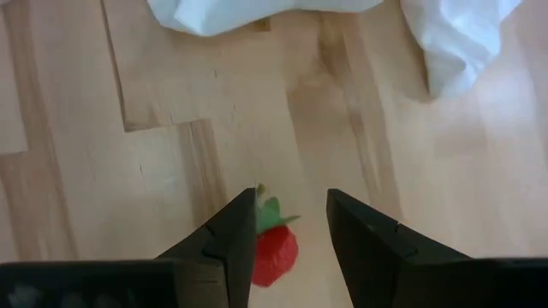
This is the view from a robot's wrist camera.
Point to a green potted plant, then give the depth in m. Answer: Green potted plant not visible.
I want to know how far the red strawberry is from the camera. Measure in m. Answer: 0.143
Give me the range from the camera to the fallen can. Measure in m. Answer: Can't see any fallen can.
